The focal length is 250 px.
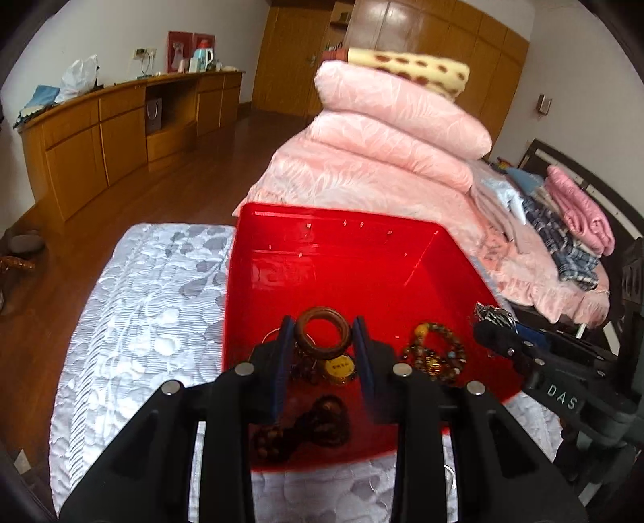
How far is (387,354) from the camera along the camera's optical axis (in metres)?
0.087

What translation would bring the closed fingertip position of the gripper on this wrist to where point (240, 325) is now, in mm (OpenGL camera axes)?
(-71, -17, -68)

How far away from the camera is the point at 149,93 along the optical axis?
1.055m

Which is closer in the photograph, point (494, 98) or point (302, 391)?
point (302, 391)

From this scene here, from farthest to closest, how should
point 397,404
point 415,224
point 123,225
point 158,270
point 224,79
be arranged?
point 224,79
point 123,225
point 415,224
point 158,270
point 397,404

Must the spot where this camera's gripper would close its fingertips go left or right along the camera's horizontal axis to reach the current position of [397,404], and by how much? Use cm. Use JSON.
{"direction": "right", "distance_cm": 2.2}

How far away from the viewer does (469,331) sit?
244 mm

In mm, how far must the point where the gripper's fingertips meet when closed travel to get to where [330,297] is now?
129

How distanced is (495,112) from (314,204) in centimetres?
337.6

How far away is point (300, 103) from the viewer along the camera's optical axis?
3.141 m

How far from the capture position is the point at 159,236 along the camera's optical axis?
0.867ft

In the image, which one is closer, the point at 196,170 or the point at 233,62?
the point at 196,170

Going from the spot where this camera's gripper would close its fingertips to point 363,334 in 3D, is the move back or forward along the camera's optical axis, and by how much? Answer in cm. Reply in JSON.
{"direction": "back", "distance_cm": 2.9}

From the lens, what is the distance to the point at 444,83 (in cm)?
62.1

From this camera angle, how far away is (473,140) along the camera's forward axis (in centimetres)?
66.4

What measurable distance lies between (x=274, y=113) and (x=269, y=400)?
3933 millimetres

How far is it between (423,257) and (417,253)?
0.037ft

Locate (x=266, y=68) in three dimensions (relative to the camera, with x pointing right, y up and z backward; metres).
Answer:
(-0.884, 3.004, -2.829)

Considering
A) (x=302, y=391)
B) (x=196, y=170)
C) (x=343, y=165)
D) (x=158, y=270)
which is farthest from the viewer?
(x=196, y=170)

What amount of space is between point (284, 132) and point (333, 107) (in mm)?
1947

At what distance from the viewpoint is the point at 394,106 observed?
647 millimetres

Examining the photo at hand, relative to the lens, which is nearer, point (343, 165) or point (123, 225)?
point (343, 165)

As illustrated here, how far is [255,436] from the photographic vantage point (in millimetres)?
135

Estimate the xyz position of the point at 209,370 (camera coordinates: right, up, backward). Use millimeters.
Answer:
(-94, -86, -174)

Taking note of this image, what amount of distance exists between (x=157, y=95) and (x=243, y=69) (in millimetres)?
2040

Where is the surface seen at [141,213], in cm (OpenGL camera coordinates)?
(-92.3, 25.9, -98.5)

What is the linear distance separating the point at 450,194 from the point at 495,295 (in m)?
0.561
